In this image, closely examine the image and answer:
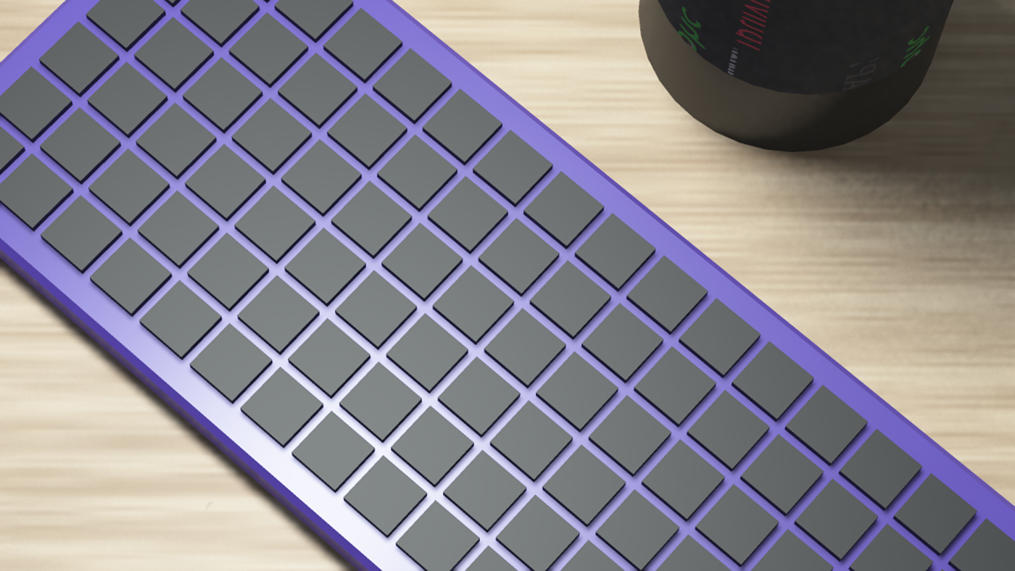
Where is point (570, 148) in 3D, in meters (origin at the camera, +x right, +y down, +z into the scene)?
(0.018, -0.039, 0.855)

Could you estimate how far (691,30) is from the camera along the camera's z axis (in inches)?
32.61

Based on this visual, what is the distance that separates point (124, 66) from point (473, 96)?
0.10 m

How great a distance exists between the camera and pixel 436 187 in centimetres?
84.6

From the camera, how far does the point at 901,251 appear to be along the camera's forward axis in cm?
86.0

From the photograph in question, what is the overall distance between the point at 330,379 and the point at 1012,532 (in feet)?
0.62

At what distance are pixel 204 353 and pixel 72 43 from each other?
0.334ft

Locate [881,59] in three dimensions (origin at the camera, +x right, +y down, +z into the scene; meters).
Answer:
(0.101, -0.061, 0.820)

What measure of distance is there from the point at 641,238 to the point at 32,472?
0.18 meters

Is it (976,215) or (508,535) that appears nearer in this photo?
(508,535)

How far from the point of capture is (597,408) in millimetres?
823

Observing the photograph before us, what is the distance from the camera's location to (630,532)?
811 mm

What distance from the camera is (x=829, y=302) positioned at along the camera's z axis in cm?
85.4

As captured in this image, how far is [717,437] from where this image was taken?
821 millimetres

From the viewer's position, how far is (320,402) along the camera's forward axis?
822 millimetres

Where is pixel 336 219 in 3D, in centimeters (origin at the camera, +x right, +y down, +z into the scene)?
(-4.8, -1.8, 84.1)

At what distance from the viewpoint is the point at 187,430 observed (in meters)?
0.84

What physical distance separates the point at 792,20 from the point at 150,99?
7.36 inches

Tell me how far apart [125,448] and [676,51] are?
0.622 feet
